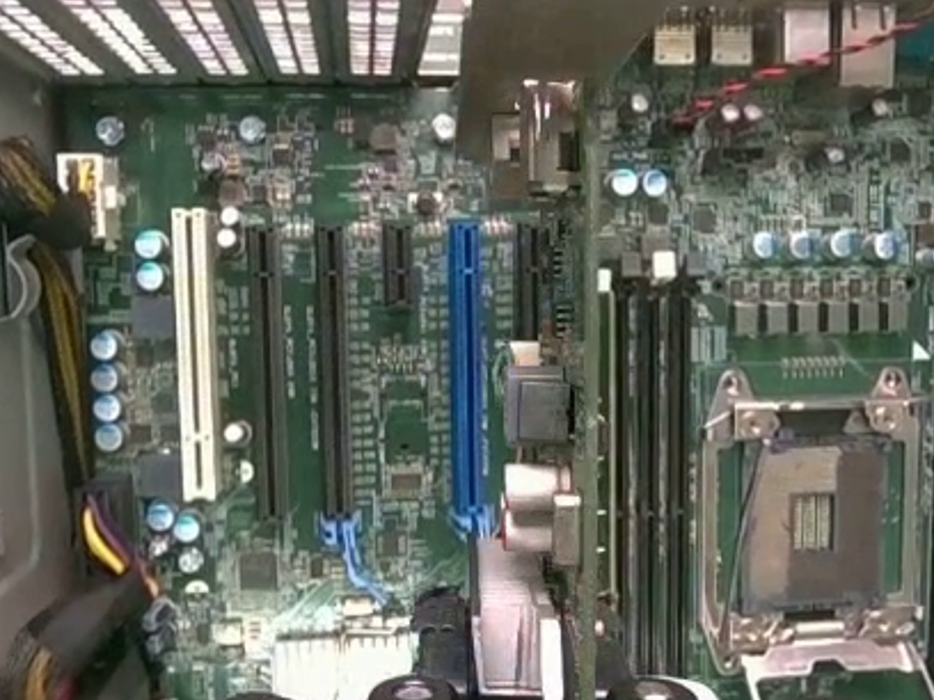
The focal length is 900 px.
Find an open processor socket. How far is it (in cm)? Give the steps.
Location: (809, 511)
Endpoints: (809, 397), (812, 640)
Apparent size = sqrt((812 - 809)^2 + (640 - 397)^2) = 243 px
Real size ≈ 8.2 cm
Depth = focal length * real size / apparent size = 900 * 8.2 / 243 = 30.4 cm
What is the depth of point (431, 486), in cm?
28.8
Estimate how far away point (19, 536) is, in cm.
23.7
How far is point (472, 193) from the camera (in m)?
0.282
